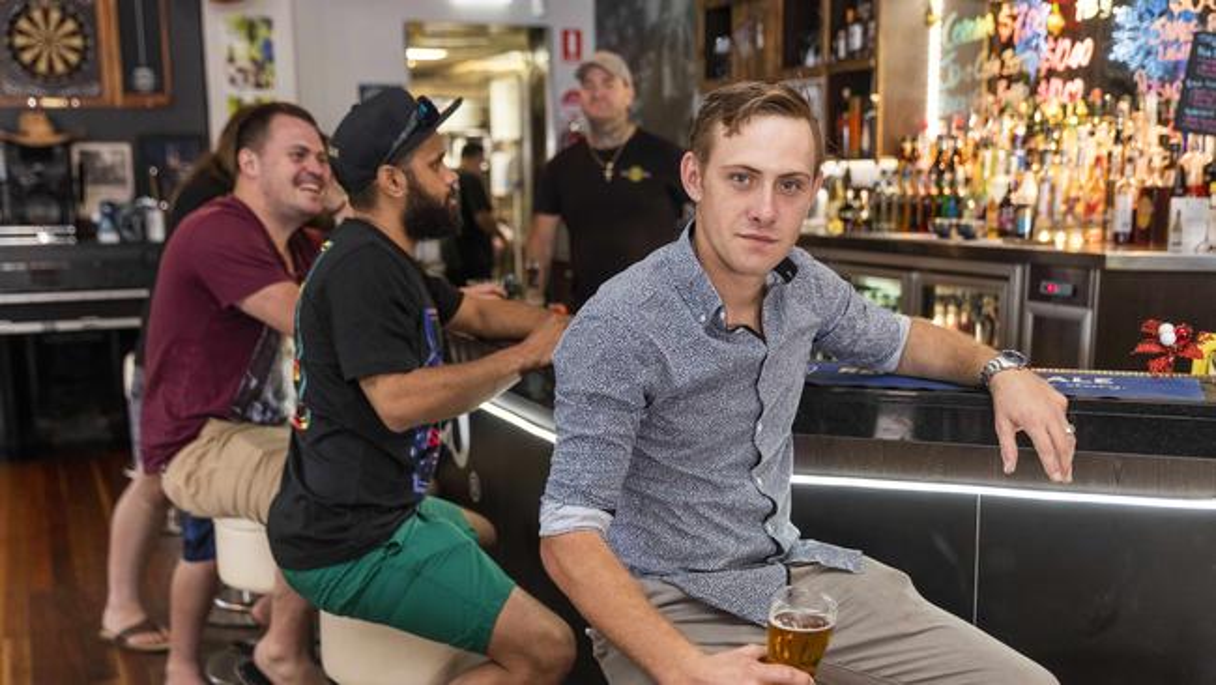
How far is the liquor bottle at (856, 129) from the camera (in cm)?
600.0
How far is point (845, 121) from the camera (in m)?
6.090
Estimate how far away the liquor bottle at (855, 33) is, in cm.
584.6
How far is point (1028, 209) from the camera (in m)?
4.959
